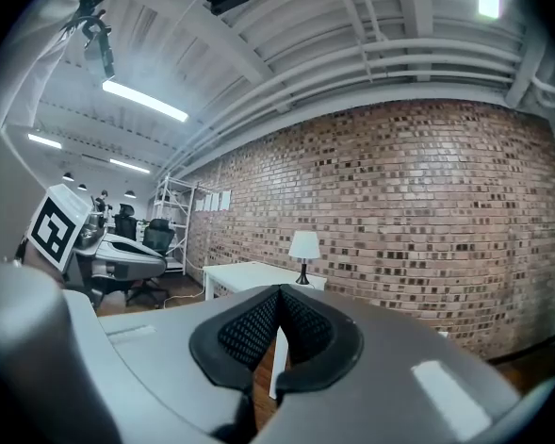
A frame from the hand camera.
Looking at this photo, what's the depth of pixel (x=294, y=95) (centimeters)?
~124.7 cm
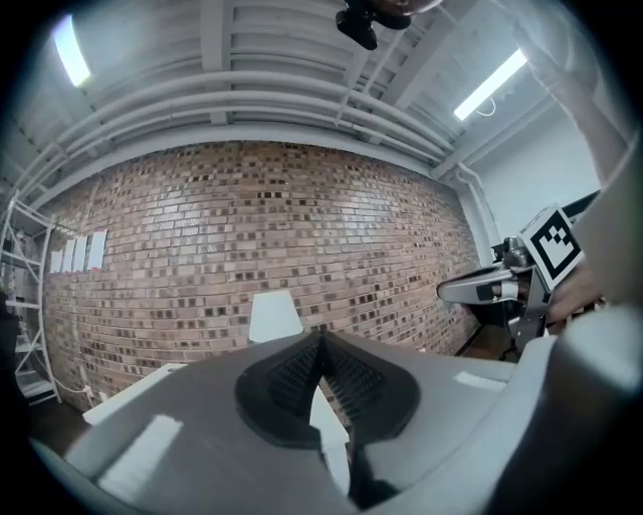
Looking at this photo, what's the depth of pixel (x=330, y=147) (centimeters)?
~127.2 cm
